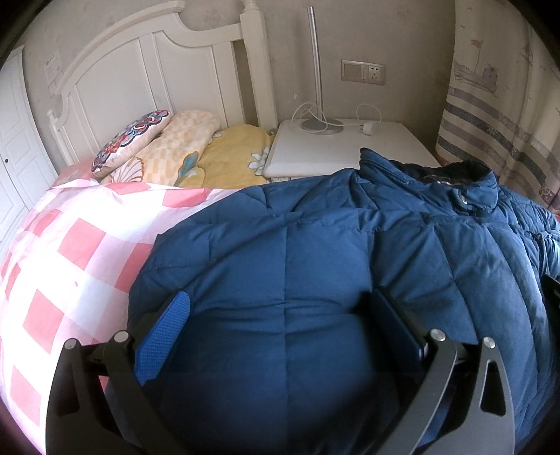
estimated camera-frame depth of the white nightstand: 565 mm.
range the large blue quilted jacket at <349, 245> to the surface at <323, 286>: 31 mm.
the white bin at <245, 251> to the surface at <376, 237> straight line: White bin not found.
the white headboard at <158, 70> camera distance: 593 mm.
